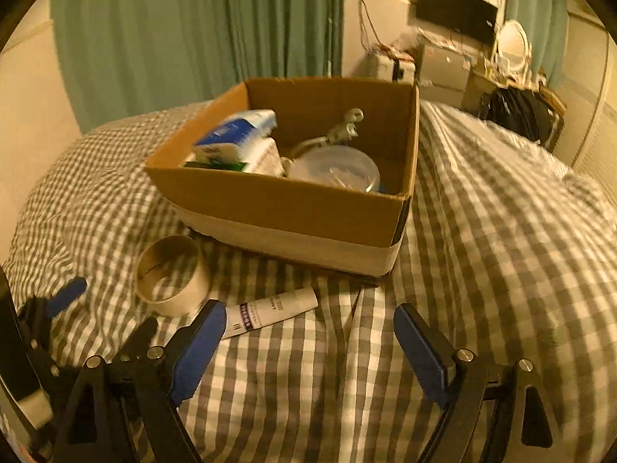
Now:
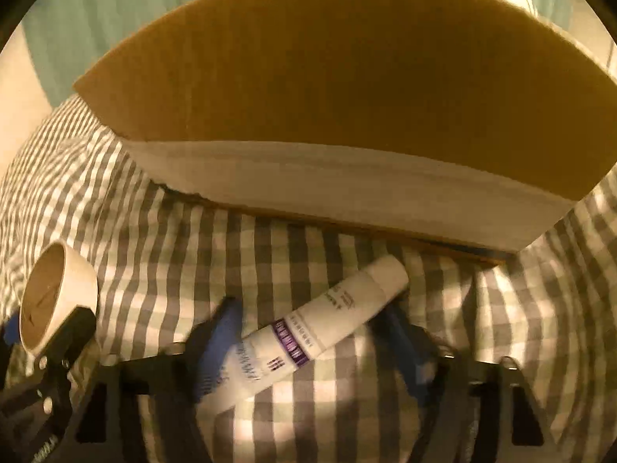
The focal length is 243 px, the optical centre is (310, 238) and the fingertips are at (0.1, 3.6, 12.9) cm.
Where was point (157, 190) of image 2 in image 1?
[184, 229]
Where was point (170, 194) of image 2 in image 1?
[194, 233]
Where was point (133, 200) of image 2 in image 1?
[167, 232]
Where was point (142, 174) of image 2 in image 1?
[174, 215]
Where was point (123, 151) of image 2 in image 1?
[157, 195]
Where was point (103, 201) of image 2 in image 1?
[143, 229]
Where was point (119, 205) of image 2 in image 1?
[156, 234]
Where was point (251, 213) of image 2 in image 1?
[240, 250]
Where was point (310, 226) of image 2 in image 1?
[271, 259]
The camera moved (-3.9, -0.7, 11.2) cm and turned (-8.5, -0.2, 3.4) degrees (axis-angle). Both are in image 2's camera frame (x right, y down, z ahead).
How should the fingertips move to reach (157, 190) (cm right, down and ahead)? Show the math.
Same point in image 1: (184, 229)
Lens distortion: too large to triangulate
Depth by eye ≈ 16.1 cm
Right of the camera ≈ -12.0 cm
Down from the camera ≈ -3.7 cm
From the fingertips = (right, down, depth) − fingertips = (-12.0, -3.7, 16.1) − (0.1, 3.6, 12.9) = (-12.1, -7.3, 3.2) cm
Between the fingers? no
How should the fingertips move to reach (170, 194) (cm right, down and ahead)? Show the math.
Same point in image 1: (194, 233)
Lens distortion: too large to triangulate
Depth by eye ≈ 15.6 cm
Right of the camera ≈ -10.3 cm
Down from the camera ≈ -3.2 cm
From the fingertips = (right, down, depth) − fingertips = (-10.3, -3.2, 15.6) − (0.1, 3.6, 12.9) = (-10.4, -6.8, 2.7) cm
Between the fingers? no
